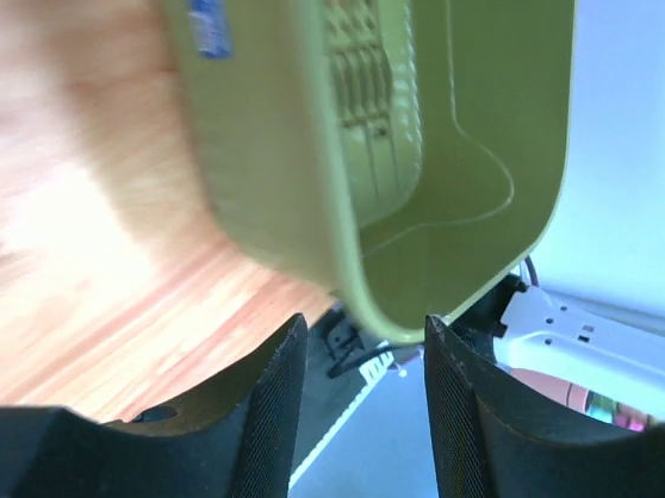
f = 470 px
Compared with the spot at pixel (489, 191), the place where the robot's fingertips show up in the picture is lower.
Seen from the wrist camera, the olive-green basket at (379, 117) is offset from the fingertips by 10 mm right.
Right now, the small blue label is 190 mm from the gripper tips.
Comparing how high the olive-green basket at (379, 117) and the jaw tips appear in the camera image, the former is higher.
